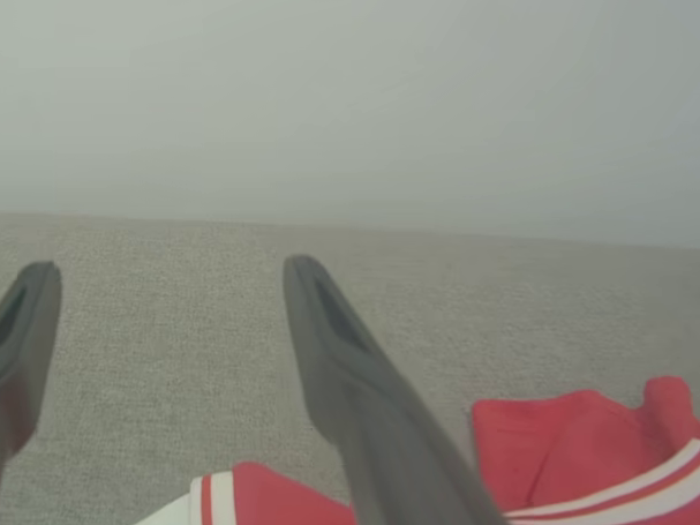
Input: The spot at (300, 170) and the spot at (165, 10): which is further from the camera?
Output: The spot at (300, 170).
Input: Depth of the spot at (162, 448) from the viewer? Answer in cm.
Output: 24.2 cm.
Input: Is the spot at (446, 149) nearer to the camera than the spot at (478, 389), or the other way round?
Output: The spot at (478, 389).
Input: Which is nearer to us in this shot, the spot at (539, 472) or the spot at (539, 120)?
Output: The spot at (539, 472).
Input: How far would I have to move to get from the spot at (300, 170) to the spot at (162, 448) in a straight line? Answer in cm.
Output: 39.9 cm.
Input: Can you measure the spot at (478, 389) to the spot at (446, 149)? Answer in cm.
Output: 35.2 cm.
